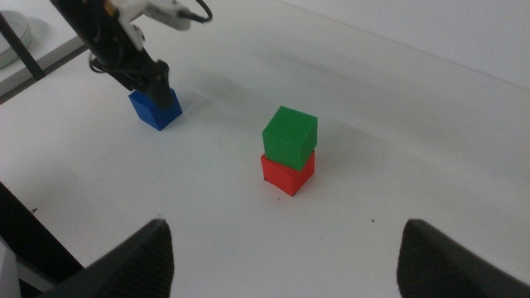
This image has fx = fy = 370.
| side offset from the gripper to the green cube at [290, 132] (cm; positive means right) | 2 |
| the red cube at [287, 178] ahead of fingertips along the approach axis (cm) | 33 |
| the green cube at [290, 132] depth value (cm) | 43 |
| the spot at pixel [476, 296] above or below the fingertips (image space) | below |
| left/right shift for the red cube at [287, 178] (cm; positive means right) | 2 |
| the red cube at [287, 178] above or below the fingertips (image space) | above |
